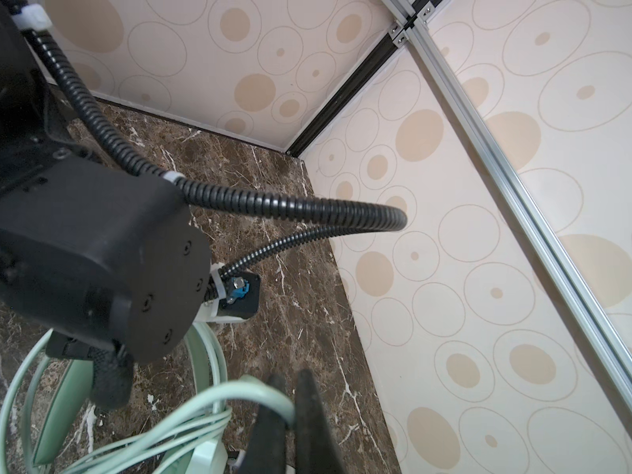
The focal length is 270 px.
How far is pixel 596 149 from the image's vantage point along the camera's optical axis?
430 millimetres

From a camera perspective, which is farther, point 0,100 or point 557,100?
point 557,100

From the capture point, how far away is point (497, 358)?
51.4 centimetres

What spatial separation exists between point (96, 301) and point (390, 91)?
71.9cm

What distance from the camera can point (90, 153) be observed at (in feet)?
0.355

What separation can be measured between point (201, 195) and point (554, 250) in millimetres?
522

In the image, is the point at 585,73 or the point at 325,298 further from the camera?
the point at 325,298

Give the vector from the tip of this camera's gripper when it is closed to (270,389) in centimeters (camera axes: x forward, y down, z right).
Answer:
(-1.6, -0.7, -0.3)

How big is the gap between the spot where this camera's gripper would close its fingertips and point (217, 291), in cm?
9.4

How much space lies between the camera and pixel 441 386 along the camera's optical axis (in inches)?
22.74

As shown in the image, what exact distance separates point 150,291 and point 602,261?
575 mm

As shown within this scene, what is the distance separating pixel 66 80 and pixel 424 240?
60.8 centimetres

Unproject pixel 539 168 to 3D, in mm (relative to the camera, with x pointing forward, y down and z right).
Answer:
(473, -107, 362)

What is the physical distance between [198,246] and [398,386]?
64.9cm

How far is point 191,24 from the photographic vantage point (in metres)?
0.473

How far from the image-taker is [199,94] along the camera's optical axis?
59.9 centimetres

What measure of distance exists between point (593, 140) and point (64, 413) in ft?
2.331

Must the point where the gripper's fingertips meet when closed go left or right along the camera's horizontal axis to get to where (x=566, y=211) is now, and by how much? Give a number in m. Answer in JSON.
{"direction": "right", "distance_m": 0.394}

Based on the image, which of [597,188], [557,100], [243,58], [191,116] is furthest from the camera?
[191,116]

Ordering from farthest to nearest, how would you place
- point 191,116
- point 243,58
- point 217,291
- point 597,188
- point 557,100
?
point 191,116 > point 243,58 > point 557,100 > point 597,188 > point 217,291

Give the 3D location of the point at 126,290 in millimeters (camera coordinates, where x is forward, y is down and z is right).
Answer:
(84, 17, -64)

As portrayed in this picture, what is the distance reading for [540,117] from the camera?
0.471 metres

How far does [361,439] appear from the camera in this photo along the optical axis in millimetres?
575

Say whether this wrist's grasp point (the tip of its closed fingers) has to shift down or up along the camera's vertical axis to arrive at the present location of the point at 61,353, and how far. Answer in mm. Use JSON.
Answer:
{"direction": "down", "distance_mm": 27}

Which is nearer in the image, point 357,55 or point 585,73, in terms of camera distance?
point 585,73

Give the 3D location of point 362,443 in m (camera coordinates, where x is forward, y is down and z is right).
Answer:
(0.572, 0.403, 0.093)

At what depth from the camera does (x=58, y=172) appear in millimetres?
92
